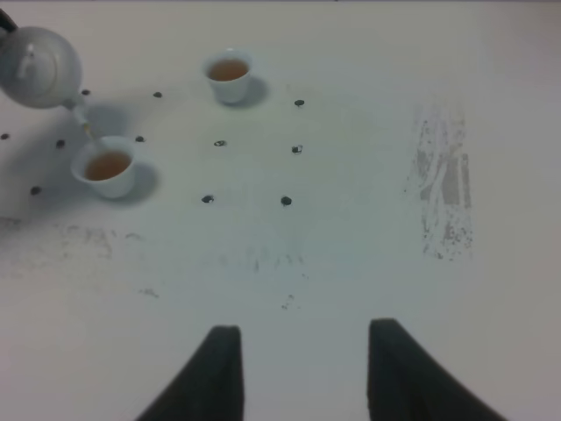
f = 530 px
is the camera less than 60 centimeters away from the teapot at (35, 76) yes
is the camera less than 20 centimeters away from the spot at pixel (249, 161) no
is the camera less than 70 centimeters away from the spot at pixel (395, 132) yes
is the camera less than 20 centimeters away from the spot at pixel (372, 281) no
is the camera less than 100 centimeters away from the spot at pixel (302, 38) yes
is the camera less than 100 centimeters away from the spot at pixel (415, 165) yes
